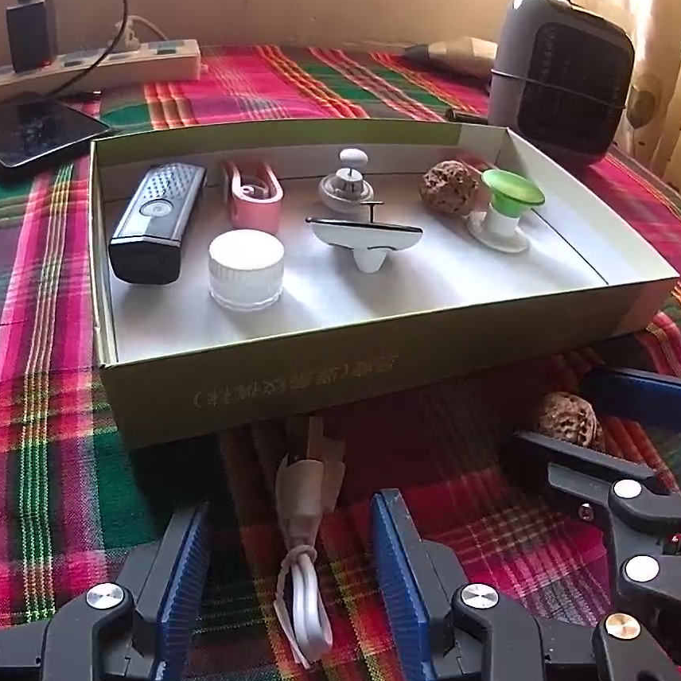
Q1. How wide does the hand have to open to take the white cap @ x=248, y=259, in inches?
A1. Probably around 1.0 inches.

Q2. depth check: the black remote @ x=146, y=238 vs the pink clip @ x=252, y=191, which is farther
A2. Looks like the pink clip.

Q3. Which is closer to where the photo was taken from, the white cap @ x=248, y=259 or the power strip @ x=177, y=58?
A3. That's the white cap.

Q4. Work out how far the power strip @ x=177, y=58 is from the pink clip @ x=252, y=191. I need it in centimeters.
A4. Somewhere around 25.2 centimeters.

